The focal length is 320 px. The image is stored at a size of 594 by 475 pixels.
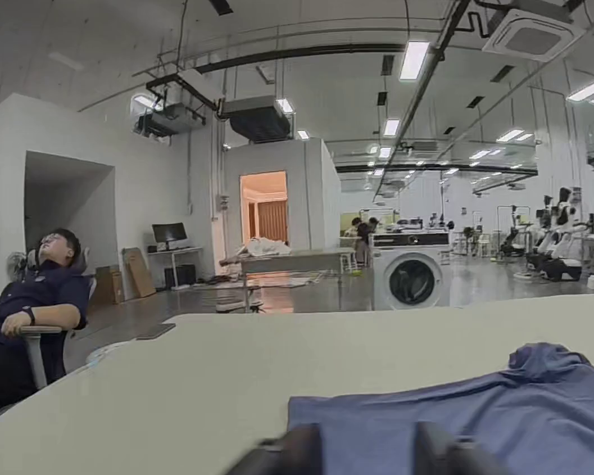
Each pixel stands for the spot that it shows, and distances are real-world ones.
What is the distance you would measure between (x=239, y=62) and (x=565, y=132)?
7.14 metres

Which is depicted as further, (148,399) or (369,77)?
(369,77)

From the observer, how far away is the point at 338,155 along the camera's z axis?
951.5 cm

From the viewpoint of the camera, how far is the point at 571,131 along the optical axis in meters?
5.41

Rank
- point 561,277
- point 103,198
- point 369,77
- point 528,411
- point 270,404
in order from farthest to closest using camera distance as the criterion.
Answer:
point 369,77 → point 103,198 → point 561,277 → point 270,404 → point 528,411

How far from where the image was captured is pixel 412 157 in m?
8.90

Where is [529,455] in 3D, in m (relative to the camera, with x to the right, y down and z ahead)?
(0.301, 0.287, 0.272)

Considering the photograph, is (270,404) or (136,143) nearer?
(270,404)

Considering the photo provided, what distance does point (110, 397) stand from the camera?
0.57 meters

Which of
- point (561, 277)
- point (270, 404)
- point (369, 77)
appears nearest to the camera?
point (270, 404)

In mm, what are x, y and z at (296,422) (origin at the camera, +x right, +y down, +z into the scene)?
(-12, 297, 460)

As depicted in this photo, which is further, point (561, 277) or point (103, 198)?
point (103, 198)

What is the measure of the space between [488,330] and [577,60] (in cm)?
914.2

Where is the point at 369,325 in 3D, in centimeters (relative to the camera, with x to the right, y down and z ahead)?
(22.6, 27.9, 96.1)

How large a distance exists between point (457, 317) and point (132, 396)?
974mm

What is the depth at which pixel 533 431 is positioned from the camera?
0.32 metres

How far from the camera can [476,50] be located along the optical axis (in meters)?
6.09

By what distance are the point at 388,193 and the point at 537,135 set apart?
4.33 metres

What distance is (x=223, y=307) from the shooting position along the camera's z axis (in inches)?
134.97

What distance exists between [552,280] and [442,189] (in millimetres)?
4724

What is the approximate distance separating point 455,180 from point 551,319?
852.1 cm

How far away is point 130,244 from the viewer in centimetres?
554.3

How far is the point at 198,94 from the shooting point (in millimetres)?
5464
